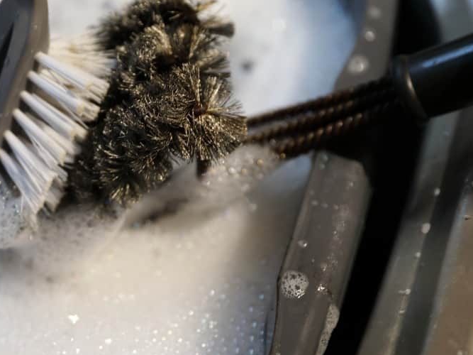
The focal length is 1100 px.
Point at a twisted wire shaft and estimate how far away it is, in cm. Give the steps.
Pixel: (320, 115)
Opposite edges: (247, 139), (393, 91)
Size in the image = √((393 - 247)² + (139 - 91)²) = 154 px
Actual size ≈ 6.0 cm
Distance from the camera = focal length × actual size / size in the image = 1100 × 6.0 / 154 = 42.9 cm
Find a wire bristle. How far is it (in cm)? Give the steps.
Pixel: (158, 97)
Opposite edges: (119, 201), (194, 2)
Size in the image = √((194 - 119)² + (201 - 2)²) = 213 px
Actual size ≈ 7.7 cm
Distance from the camera = focal length × actual size / size in the image = 1100 × 7.7 / 213 = 39.8 cm
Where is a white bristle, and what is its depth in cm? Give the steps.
Pixel: (54, 120)
Opposite edges: (22, 210), (86, 37)
Size in the image = √((86 - 22)² + (210 - 37)²) = 184 px
Actual size ≈ 6.8 cm
Distance from the camera = focal length × actual size / size in the image = 1100 × 6.8 / 184 = 40.7 cm
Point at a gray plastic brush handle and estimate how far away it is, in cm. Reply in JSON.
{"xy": [4, 54], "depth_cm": 41.0}
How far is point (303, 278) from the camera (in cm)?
40.8
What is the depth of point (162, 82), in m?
0.395
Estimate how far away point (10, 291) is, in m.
0.450
